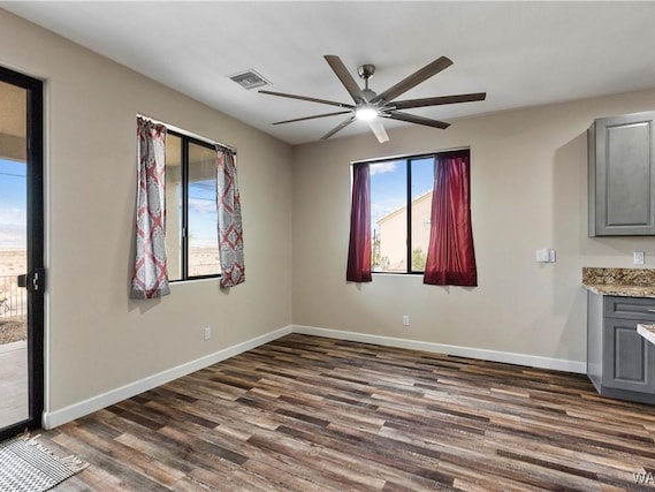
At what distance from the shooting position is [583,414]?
2628 mm

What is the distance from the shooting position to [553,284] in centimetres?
361

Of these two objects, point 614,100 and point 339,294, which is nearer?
point 614,100

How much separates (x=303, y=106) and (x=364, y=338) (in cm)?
299

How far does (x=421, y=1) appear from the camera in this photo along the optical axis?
83.5 inches

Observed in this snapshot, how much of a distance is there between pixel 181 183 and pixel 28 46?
1.49m

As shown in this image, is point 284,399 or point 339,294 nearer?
point 284,399

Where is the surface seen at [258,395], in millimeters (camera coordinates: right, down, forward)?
(-600, 1299, 2982)

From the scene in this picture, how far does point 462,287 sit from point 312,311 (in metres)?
2.11

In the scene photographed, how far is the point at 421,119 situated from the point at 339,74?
0.95 metres

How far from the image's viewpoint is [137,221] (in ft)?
9.75

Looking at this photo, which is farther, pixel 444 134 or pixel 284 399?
pixel 444 134

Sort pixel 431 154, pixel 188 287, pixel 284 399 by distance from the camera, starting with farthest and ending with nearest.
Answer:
pixel 431 154 > pixel 188 287 > pixel 284 399

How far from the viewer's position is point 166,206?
3353mm

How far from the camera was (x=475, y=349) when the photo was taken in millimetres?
3974

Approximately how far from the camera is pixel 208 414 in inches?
105

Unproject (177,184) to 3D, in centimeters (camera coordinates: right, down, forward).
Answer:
(-152, -62, 350)

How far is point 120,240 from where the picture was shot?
9.51 feet

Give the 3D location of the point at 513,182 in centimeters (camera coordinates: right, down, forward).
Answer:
(207, -70, 379)

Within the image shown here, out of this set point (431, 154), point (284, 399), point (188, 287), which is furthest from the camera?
point (431, 154)

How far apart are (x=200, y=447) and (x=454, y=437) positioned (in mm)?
1685

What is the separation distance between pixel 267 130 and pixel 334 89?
1.49m

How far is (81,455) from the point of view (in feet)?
7.00
